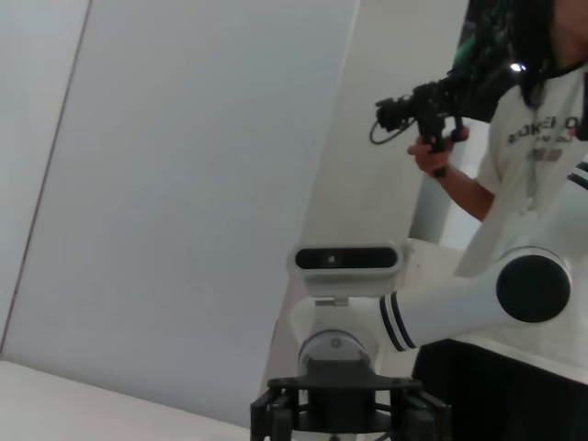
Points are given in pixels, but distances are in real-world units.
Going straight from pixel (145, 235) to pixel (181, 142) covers 0.15 m.
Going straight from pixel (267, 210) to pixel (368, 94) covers 1.15 m.
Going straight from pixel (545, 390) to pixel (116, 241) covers 0.72 m.
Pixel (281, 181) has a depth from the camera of 0.83 m.
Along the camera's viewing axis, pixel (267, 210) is 0.83 m out.
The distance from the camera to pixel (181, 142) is 0.83 m.
